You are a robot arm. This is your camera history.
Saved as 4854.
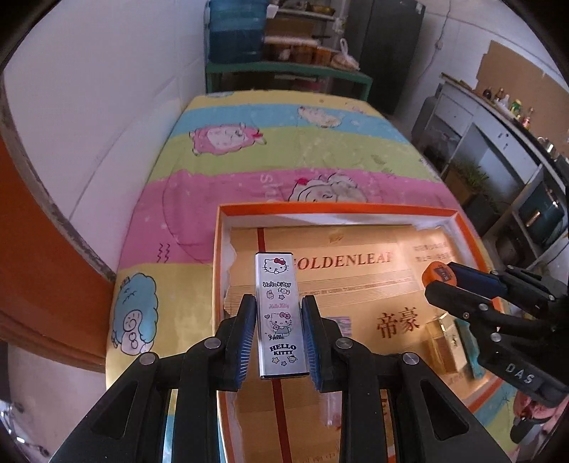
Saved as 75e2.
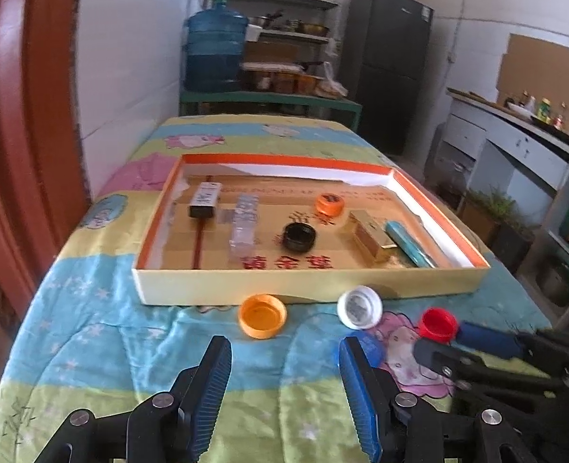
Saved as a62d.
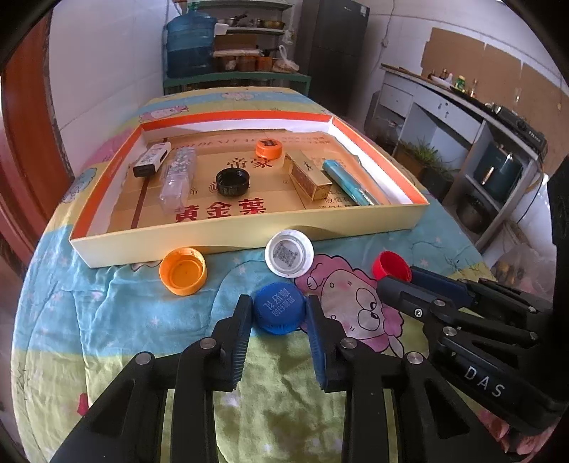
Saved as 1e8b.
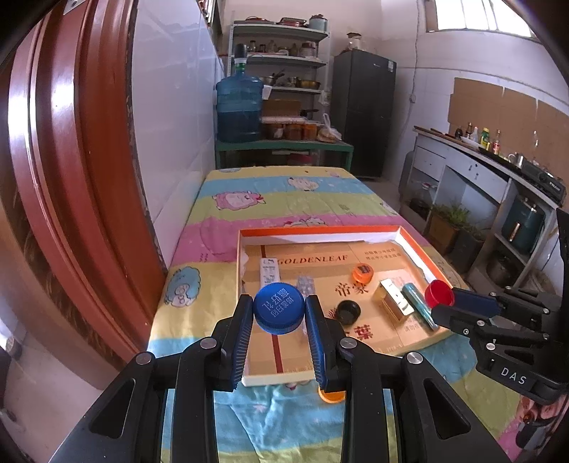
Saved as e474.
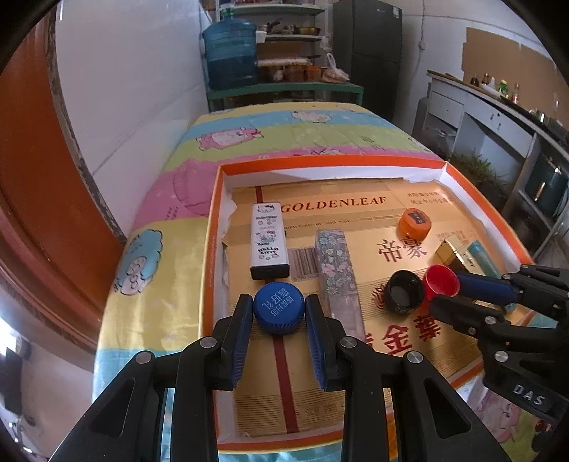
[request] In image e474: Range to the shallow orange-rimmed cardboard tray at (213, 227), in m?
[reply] Relative to the camera, the shallow orange-rimmed cardboard tray at (213, 227) sits at a depth of 0.154 m.
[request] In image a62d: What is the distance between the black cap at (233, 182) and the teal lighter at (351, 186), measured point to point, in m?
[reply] As the crow flies, the black cap at (233, 182) to the teal lighter at (351, 186) is 0.112 m.
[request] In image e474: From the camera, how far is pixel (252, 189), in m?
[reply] As far as I can tell, pixel (252, 189) is 0.227 m from the camera.
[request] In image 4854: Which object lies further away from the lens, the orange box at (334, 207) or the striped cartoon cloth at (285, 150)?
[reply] Of the orange box at (334, 207) and the striped cartoon cloth at (285, 150), the more remote from the camera is the striped cartoon cloth.
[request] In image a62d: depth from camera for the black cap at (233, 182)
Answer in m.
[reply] As far as I can tell, the black cap at (233, 182) is 0.189 m from the camera.
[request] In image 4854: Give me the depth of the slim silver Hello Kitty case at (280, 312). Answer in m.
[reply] From where the picture was taken, the slim silver Hello Kitty case at (280, 312) is about 0.118 m away.
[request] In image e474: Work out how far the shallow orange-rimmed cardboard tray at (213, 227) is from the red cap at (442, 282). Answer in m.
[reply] The real-world distance between the shallow orange-rimmed cardboard tray at (213, 227) and the red cap at (442, 282) is approximately 0.176 m.
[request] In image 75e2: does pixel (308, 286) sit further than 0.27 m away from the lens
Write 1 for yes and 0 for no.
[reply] 0
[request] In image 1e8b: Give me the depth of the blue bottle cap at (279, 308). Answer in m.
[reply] From where the picture was taken, the blue bottle cap at (279, 308) is about 0.118 m away.
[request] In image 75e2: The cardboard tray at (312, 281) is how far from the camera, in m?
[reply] Measured from the camera, the cardboard tray at (312, 281) is 0.197 m away.
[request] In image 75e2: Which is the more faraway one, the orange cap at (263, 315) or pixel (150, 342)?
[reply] Between the orange cap at (263, 315) and pixel (150, 342), the object deeper in the scene is the orange cap at (263, 315).
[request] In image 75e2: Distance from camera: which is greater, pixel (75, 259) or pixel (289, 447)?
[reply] As for pixel (75, 259) and pixel (289, 447), the farther away is pixel (75, 259).
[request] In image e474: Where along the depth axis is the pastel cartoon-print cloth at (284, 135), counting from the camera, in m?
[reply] The z-distance from the camera to the pastel cartoon-print cloth at (284, 135) is 0.349 m.
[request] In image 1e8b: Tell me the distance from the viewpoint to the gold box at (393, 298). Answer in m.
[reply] From where the picture was taken, the gold box at (393, 298) is about 0.251 m away.
